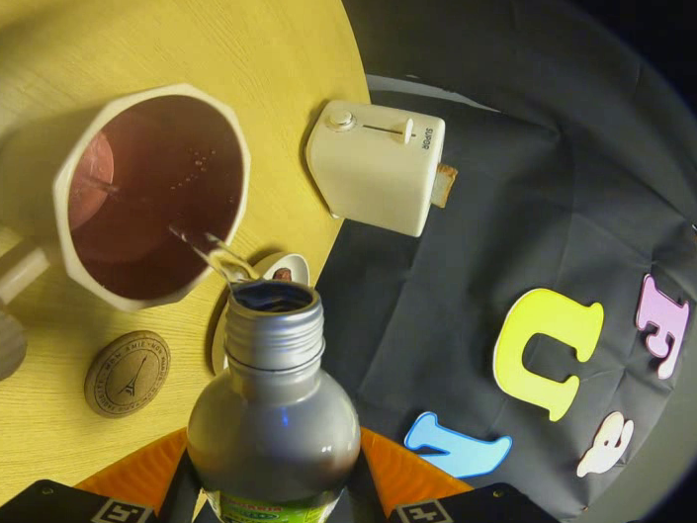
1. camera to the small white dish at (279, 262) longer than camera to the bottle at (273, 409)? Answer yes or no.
Yes.
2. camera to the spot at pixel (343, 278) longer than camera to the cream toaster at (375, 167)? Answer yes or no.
Yes.
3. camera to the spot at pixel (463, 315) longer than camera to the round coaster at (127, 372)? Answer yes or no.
Yes.
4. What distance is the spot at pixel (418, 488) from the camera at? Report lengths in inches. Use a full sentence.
The z-distance from the camera to the spot at pixel (418, 488) is 3 inches.
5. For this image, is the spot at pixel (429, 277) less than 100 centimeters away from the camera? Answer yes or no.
Yes.
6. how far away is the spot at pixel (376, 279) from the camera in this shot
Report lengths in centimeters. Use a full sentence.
The estimated depth of the spot at pixel (376, 279) from the camera is 69 centimeters.
